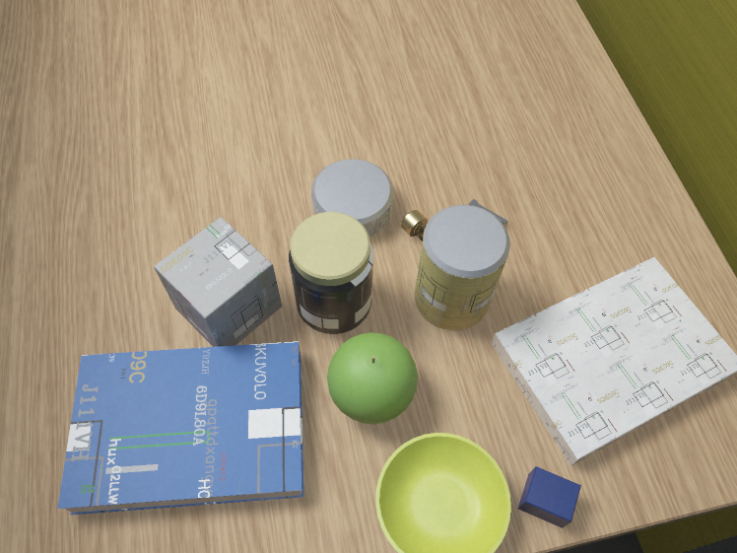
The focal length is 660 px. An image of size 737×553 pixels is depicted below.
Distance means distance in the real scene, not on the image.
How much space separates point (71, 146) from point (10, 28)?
22.7 centimetres

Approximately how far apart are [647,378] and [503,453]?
0.483 ft

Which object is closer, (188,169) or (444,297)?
(444,297)

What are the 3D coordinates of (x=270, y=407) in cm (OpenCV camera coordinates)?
(-8.4, 11.2, 56.4)

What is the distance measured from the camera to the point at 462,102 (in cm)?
78.3

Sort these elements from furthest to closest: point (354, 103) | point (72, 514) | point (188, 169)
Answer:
point (354, 103) > point (188, 169) > point (72, 514)

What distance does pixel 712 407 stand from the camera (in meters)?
0.597

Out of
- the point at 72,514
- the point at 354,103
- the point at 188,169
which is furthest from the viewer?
the point at 354,103

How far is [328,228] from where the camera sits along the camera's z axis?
56.1 centimetres

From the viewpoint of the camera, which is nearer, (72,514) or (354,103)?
(72,514)

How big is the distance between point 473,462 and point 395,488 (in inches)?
2.73

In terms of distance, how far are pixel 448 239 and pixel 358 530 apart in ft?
0.830

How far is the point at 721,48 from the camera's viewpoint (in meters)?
0.881

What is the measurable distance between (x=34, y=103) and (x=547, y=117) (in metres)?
0.601

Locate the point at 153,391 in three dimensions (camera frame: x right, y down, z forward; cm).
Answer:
(-18.6, 10.0, 57.0)

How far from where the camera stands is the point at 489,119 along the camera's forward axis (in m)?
0.770

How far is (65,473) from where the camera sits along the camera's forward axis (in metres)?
0.534

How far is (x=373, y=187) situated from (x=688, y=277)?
0.333 metres

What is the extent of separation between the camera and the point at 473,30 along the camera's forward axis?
2.779ft

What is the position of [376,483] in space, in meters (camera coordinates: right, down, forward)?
(0.007, 0.176, 0.560)

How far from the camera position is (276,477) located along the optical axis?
1.754ft

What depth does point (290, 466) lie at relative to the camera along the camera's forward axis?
21.22 inches

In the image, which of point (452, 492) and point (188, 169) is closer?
point (452, 492)
